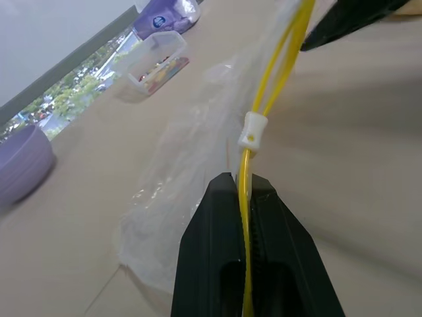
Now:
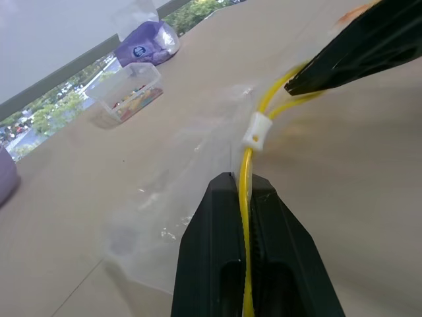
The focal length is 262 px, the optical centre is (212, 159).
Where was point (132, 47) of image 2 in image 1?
[151, 17]
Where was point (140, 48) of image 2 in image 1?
[160, 18]
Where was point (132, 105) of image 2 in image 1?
[158, 77]
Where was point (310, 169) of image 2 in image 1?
[371, 121]
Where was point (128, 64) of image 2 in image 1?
[150, 35]
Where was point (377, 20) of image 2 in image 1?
moved
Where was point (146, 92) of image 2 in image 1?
[171, 62]
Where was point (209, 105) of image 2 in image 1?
[243, 69]
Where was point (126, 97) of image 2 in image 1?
[151, 70]
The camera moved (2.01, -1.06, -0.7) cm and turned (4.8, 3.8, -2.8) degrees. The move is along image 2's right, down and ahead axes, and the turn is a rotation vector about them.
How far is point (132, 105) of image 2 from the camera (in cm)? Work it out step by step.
Same point in image 1: (158, 77)
Lens distortion: small
Without the rotation = (158, 77) rotated by (-4.8, -3.8, 2.8) degrees = (145, 97)
Disparity in x = 145 − 132 = 13 px
Pixels from centre = 145 − 212 = -67 px
Depth = (focal length × move right − pixels from centre × move ahead) / disparity = (262 × 2.01 − (-67) × (-0.7)) / 13 = (526.62 − 46.9) / 13 = 479.72 / 13 = 36.9 cm
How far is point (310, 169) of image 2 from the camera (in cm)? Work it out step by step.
Same point in image 1: (371, 121)
Lens distortion: small
Without the rotation = (371, 121) rotated by (-4.8, -3.8, 2.8) degrees = (348, 151)
Disparity in x = 348 − 310 = 38 px
Pixels from centre = 348 − 212 = 136 px
Depth = (focal length × move right − pixels from centre × move ahead) / disparity = (262 × 2.01 − 136 × (-0.7)) / 38 = (526.62 − (-95.2)) / 38 = 621.82 / 38 = 16.4 cm
